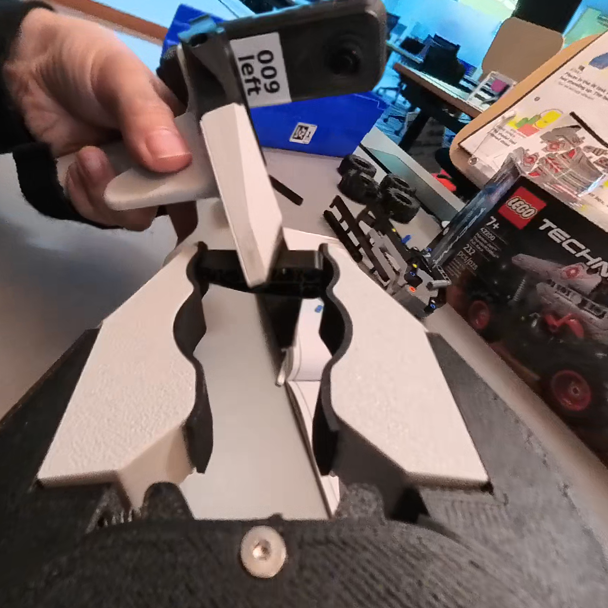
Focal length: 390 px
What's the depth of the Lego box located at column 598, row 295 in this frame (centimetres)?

35cm

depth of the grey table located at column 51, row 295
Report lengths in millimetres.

216mm

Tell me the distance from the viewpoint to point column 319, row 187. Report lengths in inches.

21in

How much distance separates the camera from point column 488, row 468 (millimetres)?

69mm

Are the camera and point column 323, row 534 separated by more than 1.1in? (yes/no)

yes

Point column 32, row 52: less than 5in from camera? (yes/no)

no

